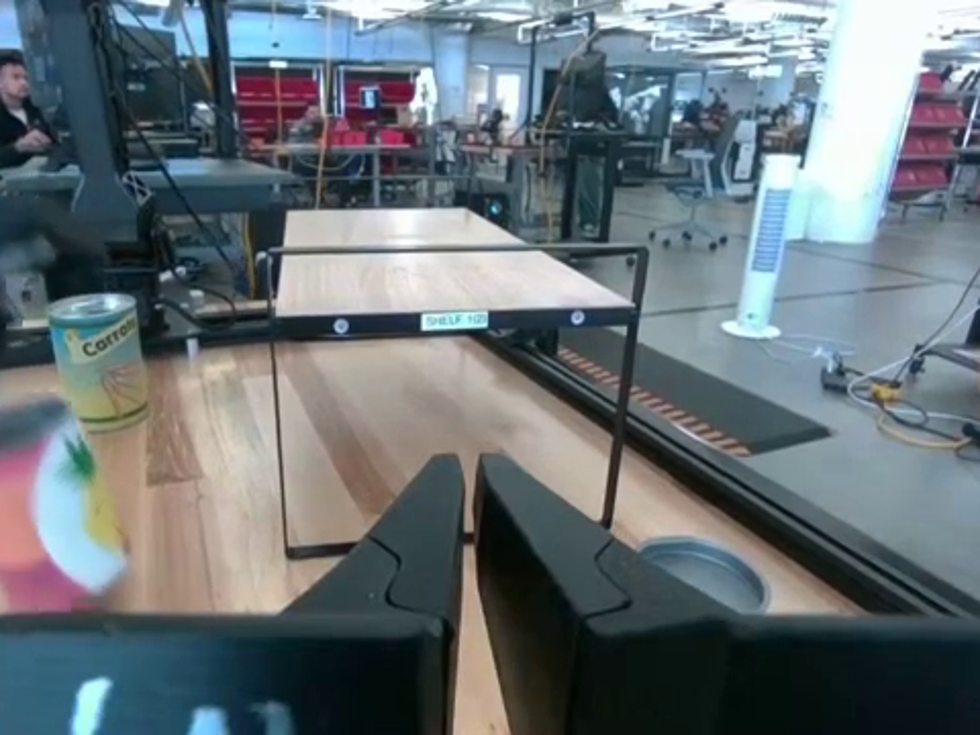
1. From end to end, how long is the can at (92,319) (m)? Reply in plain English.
Best guess, 0.11 m.
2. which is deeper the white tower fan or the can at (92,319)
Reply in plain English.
The white tower fan is more distant.
